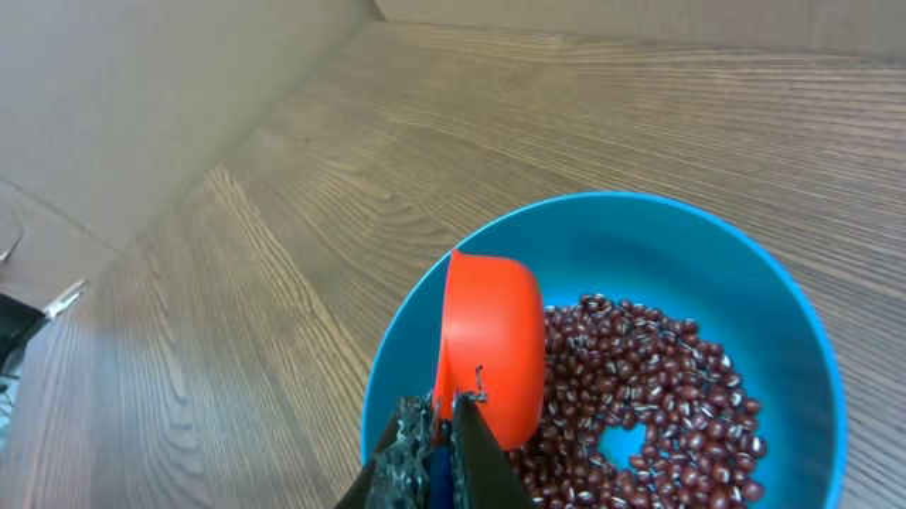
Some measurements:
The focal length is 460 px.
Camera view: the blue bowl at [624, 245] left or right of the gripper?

right

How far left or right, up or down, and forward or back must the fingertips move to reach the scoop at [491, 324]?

right: 1.2 centimetres, up: 0.1 centimetres and forward: 3.5 centimetres

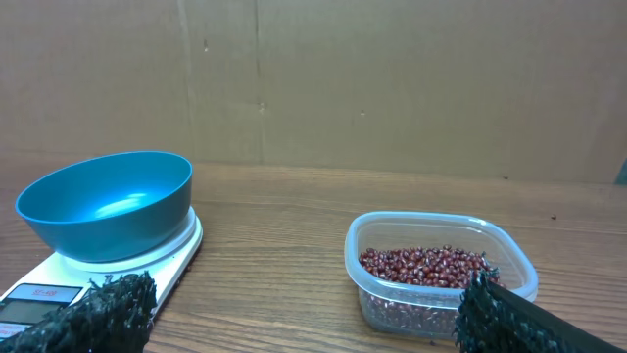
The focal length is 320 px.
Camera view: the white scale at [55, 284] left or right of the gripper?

left

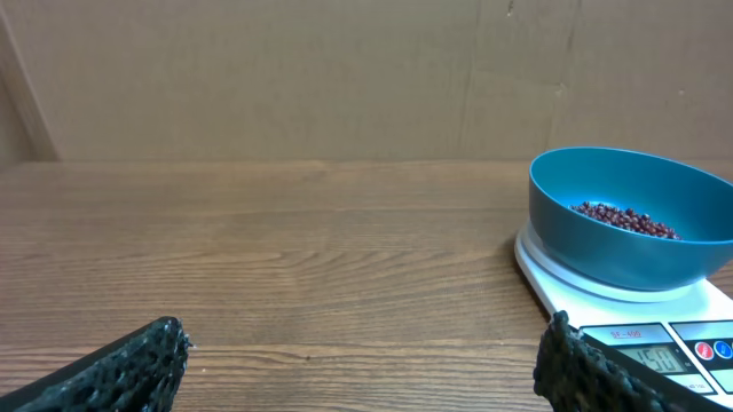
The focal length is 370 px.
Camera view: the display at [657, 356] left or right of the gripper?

right

